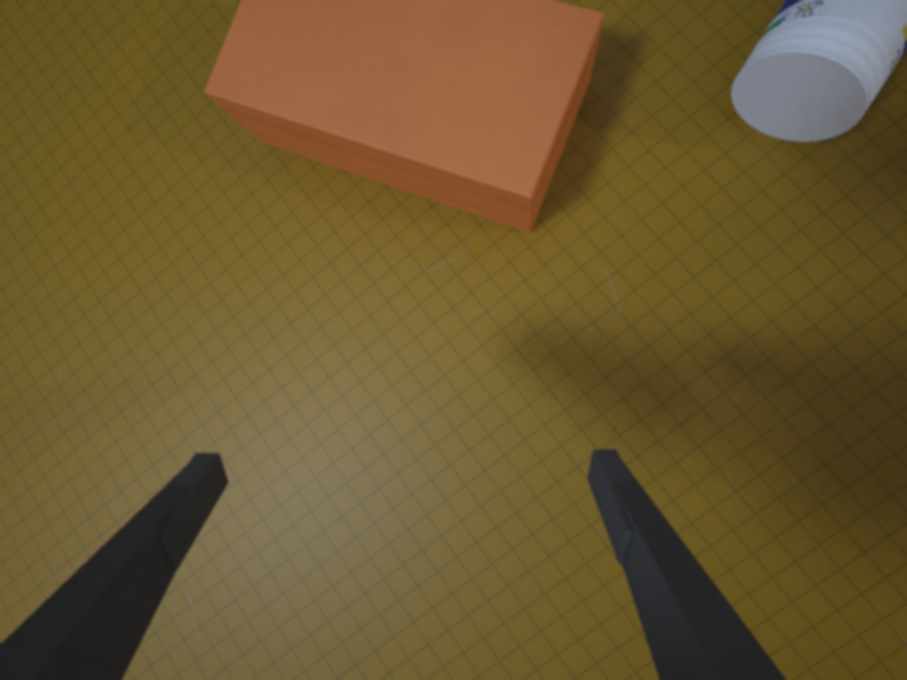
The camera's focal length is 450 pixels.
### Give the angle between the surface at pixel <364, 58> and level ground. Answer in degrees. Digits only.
0

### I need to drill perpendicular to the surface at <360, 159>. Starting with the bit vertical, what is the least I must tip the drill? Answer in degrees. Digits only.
90

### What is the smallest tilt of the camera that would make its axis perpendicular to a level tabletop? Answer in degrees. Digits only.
10

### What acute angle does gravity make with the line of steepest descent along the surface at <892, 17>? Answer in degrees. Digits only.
67

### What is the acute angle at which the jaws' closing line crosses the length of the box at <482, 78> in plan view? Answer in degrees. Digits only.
22

